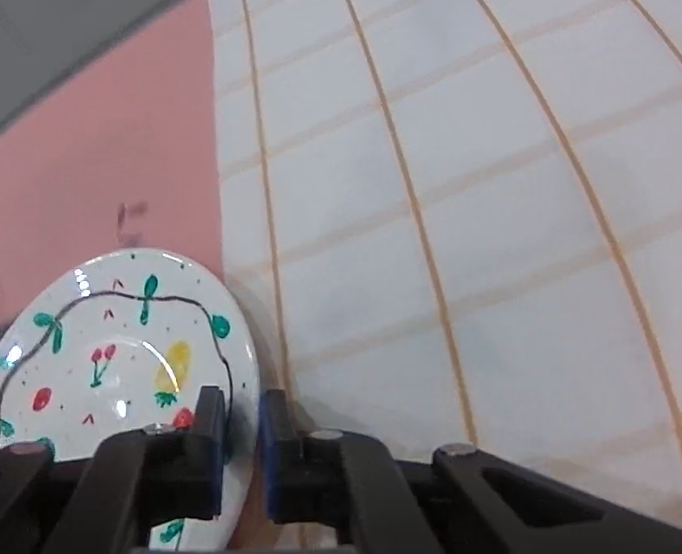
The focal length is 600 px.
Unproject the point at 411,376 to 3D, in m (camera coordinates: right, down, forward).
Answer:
(0.019, 0.027, 0.161)

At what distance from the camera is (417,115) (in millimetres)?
199

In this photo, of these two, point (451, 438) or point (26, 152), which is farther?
point (26, 152)

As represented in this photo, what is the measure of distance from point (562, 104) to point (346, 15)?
109 mm

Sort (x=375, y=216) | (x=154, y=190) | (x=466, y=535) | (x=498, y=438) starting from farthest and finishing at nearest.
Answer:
1. (x=154, y=190)
2. (x=375, y=216)
3. (x=498, y=438)
4. (x=466, y=535)

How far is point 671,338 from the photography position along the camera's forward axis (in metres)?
0.133

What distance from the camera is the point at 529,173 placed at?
0.171 m

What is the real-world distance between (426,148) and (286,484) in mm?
130

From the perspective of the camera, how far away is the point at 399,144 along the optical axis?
19.8 centimetres

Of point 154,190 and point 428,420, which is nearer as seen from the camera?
point 428,420

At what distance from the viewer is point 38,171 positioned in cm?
30.5

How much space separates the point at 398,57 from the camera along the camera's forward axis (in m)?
0.216

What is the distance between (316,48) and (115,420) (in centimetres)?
16.5

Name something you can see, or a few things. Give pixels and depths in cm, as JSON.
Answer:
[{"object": "checked cloth", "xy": [576, 202], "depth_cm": 16.0}]

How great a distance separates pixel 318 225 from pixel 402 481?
125mm

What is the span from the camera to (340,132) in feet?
0.695

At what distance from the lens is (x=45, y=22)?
1.182 m

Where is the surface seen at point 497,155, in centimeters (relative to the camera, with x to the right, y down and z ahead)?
(4.9, -3.6, 17.9)
